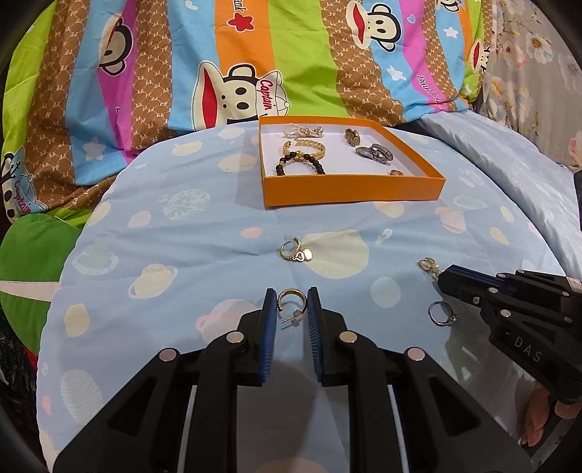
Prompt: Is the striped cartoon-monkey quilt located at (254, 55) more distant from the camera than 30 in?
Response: no

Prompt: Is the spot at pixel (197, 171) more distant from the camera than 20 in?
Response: no

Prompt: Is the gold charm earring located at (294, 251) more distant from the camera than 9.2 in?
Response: no

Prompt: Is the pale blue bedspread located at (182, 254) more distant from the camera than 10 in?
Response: no

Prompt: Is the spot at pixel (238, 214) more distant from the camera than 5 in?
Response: yes

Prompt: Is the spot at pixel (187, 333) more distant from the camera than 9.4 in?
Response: no

